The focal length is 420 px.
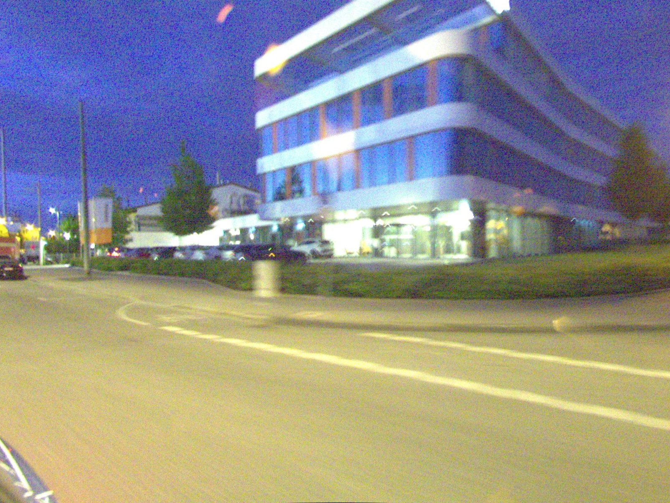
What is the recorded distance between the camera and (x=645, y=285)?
10.3m

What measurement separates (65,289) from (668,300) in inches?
1018

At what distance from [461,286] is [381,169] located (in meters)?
16.0

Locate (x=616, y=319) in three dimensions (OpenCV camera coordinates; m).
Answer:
(5.17, 1.22, 7.59)

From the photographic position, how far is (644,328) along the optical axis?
7073mm

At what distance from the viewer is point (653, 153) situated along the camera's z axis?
1013 inches

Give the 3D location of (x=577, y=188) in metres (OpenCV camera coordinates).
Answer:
(22.96, -5.75, 39.14)

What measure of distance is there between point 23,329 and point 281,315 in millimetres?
5817

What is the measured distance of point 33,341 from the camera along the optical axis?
26.5 ft

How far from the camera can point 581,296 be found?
9755 mm

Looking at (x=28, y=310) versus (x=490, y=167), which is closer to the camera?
(x=28, y=310)

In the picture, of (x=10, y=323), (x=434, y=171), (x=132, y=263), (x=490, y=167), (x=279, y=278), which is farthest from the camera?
(x=132, y=263)

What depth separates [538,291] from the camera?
31.9 ft

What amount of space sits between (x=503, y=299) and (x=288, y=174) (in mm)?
22575

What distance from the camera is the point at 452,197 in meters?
20.6

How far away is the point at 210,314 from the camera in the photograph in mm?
11207

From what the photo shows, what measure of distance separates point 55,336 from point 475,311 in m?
8.89

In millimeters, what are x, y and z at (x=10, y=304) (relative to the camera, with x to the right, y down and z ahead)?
(-12258, 1962, 16000)

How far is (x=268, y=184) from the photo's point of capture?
3452 cm

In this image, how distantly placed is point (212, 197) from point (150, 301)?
16775 mm

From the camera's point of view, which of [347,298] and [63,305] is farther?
[63,305]

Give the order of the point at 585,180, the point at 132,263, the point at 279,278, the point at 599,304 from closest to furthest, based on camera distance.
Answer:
1. the point at 599,304
2. the point at 279,278
3. the point at 132,263
4. the point at 585,180
